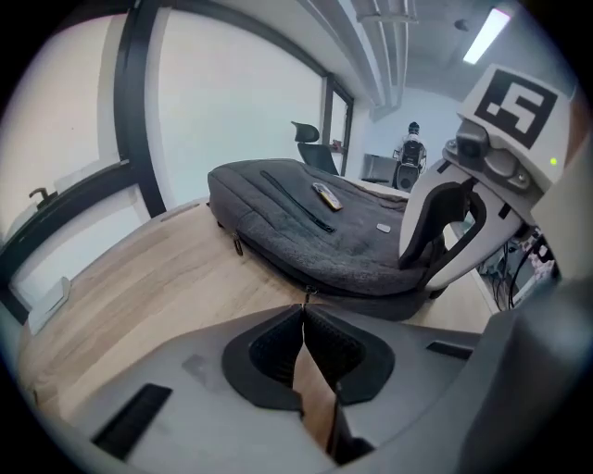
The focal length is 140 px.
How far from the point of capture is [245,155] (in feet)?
2.532

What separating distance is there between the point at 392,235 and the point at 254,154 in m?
0.933

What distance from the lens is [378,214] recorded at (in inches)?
9.52

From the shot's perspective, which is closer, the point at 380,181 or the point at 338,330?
the point at 338,330

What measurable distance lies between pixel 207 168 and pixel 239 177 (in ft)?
1.993

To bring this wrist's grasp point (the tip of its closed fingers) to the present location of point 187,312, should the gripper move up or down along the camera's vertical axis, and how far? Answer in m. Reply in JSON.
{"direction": "down", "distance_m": 0.030}

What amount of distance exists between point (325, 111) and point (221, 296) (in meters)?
1.804

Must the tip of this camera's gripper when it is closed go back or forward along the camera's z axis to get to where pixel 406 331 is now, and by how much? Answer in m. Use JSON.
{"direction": "back", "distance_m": 0.062}

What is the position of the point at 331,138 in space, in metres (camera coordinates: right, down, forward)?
(0.420, -1.276, 1.583)

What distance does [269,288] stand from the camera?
15.3 cm

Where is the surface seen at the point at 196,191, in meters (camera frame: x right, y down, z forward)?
(-0.533, -0.236, 0.620)

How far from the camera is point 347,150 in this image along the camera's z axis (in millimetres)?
2030

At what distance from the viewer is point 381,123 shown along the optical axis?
1.966 metres

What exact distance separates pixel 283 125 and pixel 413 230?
1180mm

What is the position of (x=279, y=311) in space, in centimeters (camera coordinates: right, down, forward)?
(-1.4, 5.5, 9.4)

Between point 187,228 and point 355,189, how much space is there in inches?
15.60

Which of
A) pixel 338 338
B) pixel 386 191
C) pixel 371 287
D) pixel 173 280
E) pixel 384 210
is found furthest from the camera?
pixel 386 191

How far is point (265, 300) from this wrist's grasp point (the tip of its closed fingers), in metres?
0.056

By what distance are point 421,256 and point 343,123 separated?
2397mm

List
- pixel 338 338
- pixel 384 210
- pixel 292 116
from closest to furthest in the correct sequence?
pixel 338 338, pixel 384 210, pixel 292 116

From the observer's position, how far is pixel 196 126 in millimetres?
478

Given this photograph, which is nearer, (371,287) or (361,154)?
(371,287)

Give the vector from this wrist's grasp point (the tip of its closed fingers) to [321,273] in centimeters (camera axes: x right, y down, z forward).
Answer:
(1.1, -2.3, 0.0)

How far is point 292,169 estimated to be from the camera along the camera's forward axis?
27.4 cm

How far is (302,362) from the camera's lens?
9.3 centimetres

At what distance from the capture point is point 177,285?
142 millimetres

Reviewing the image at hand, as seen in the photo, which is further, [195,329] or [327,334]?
[195,329]
